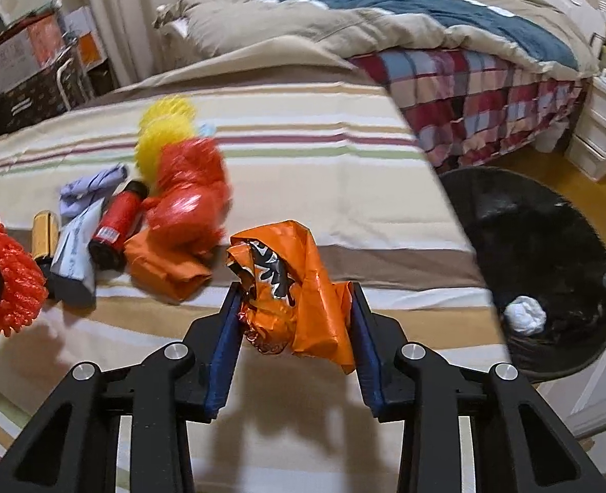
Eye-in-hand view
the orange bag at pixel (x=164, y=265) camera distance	15.8 centimetres
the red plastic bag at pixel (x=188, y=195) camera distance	16.8 centimetres
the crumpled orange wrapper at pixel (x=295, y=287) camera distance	10.7 centimetres
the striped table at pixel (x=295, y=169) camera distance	23.1 centimetres
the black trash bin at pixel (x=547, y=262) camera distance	32.7 centimetres
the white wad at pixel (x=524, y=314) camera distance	32.7 centimetres
